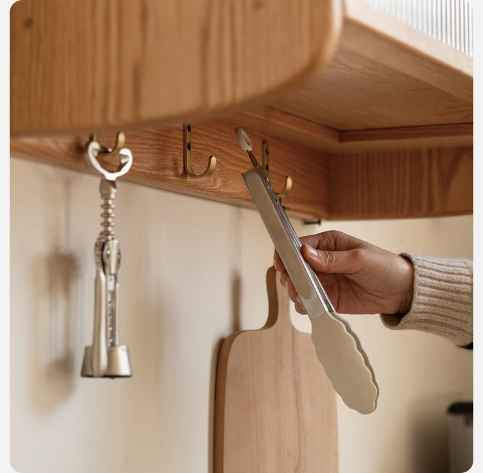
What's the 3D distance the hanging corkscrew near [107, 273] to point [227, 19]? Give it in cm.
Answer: 21.9
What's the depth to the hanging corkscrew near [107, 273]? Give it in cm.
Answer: 77.9
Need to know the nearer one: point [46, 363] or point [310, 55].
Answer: point [310, 55]
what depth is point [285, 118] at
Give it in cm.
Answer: 96.9
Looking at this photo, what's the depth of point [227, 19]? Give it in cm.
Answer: 66.5
